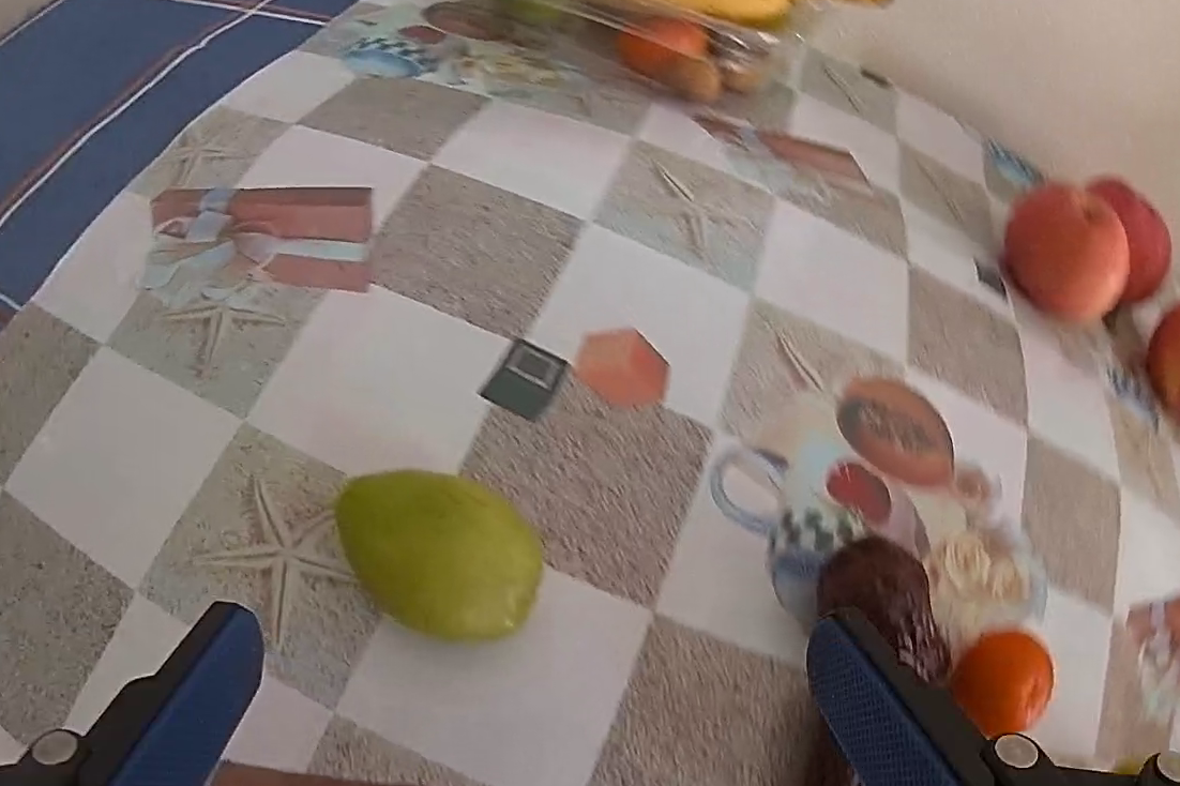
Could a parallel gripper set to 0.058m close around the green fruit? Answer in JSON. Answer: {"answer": true}
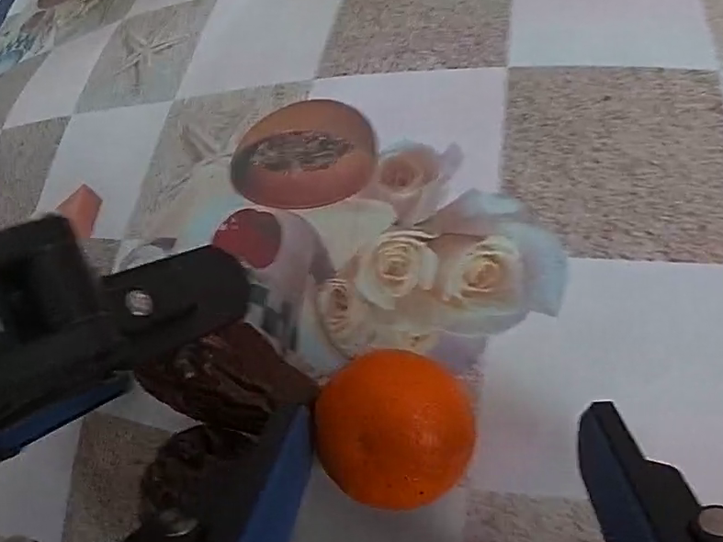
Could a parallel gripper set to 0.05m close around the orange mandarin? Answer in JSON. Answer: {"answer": true}
